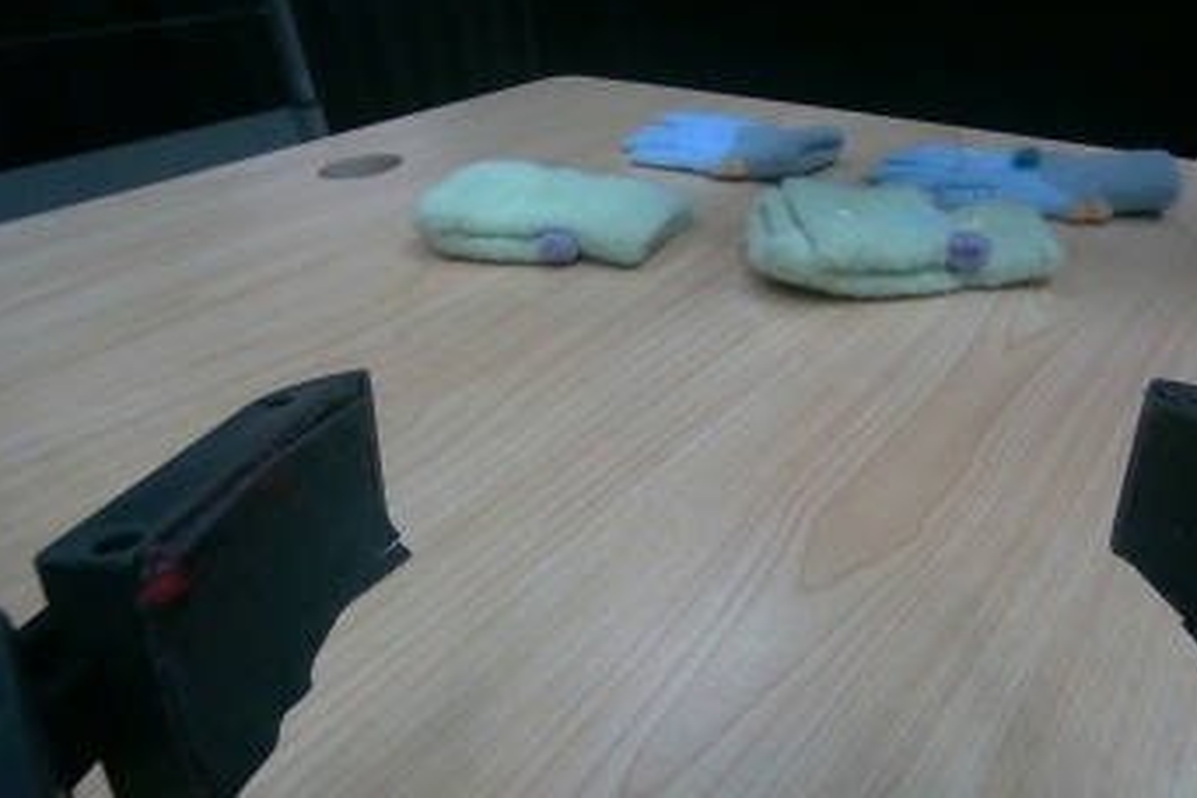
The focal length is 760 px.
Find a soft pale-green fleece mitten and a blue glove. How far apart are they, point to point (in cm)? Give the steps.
Soft pale-green fleece mitten: pixel (516, 211), depth ≈ 32.4 cm
Blue glove: pixel (719, 145), depth ≈ 42.5 cm
Gap in the image plane ≈ 10.9 cm
Depth gap = 42.5 - 32.4 = 10.1 cm
Straight-line distance = √(gap in the image plane² + depth gap²) = √(10.9² + 10.1²) = 14.9 cm
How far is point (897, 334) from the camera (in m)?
0.26
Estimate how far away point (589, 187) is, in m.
0.34
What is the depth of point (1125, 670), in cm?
14.8
